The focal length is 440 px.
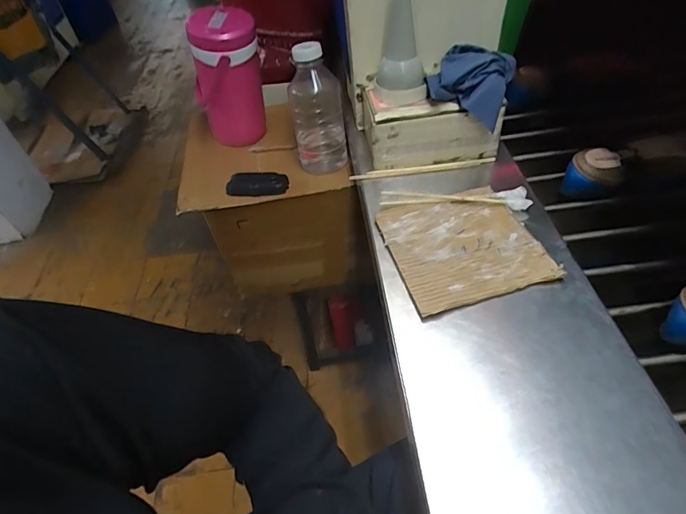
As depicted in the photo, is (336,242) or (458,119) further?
(336,242)

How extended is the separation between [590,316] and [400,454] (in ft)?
0.87

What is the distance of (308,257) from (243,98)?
13.89 inches

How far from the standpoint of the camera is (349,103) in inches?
31.43

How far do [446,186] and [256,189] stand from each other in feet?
1.09

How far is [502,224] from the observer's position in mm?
572

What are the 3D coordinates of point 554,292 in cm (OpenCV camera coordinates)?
(24.2, 4.1, 50.2)

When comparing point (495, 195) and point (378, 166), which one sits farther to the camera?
point (378, 166)

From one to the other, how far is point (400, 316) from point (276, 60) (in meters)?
0.74

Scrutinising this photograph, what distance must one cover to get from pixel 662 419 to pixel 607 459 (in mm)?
73

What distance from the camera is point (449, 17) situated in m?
0.65

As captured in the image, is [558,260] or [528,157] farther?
[528,157]

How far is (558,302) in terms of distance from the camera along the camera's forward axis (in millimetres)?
491

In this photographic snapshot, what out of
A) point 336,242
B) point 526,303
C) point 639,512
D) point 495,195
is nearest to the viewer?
point 639,512

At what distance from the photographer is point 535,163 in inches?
28.71

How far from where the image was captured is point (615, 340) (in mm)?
460

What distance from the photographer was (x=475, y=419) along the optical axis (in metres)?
0.41

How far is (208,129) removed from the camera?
0.98m

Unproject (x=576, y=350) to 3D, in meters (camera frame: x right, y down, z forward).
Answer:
(0.240, 0.097, 0.450)

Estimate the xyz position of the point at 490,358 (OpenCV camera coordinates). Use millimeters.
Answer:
(152, 105, 451)

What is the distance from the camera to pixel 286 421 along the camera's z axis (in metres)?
0.32

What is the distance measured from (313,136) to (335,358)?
74.3 centimetres

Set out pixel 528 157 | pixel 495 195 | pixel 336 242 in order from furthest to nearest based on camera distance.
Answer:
pixel 336 242 → pixel 528 157 → pixel 495 195
